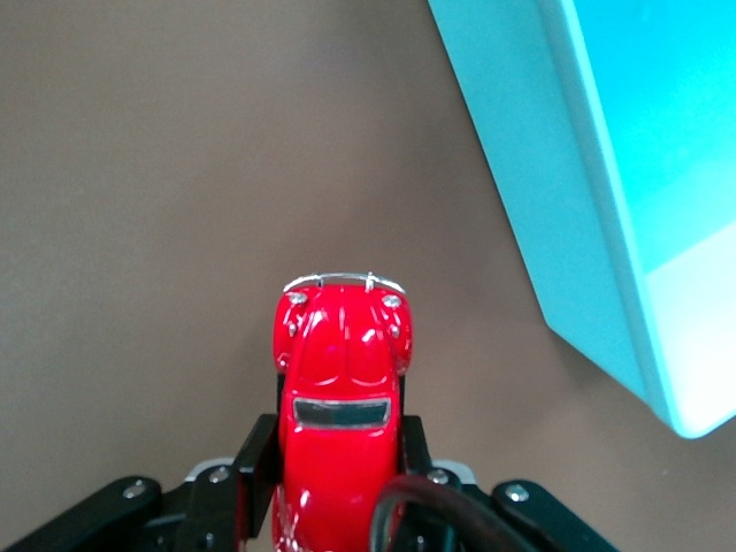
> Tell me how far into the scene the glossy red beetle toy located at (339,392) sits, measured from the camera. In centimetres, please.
13.4 cm
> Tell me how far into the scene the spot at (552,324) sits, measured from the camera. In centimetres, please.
26.1 cm
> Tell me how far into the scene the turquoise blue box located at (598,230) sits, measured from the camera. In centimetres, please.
16.3 cm
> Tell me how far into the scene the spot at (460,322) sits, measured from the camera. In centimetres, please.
25.3 cm
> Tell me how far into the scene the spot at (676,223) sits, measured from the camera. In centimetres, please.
28.9 cm
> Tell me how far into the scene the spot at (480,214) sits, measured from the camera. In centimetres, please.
23.8 cm
